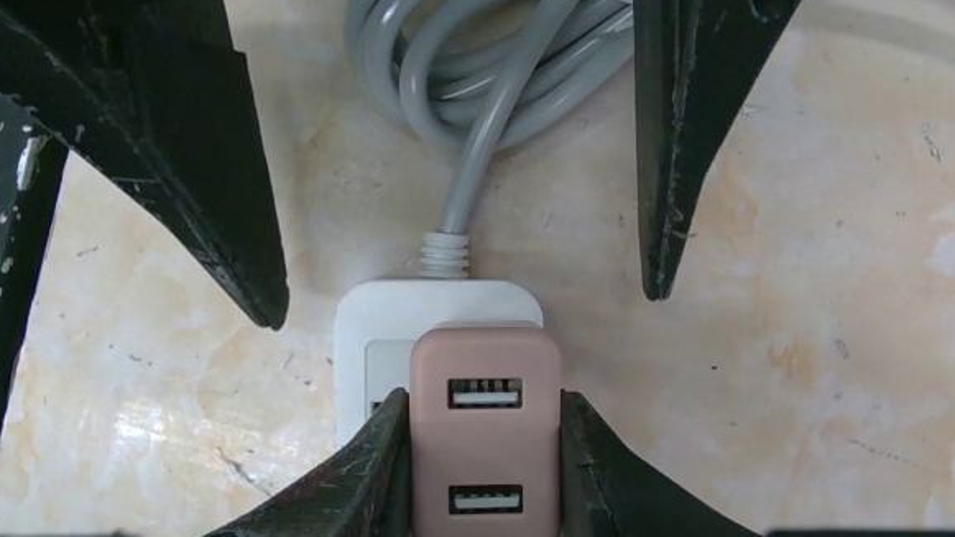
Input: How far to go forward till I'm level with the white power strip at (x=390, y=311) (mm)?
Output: Approximately 23 mm.
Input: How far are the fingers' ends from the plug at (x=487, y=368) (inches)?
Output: 1.3 in, roughly.
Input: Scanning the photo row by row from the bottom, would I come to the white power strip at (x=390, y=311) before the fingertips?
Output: No.
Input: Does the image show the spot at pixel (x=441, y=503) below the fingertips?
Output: Yes.
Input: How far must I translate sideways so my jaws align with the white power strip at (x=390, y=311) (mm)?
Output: Looks like 24 mm left.
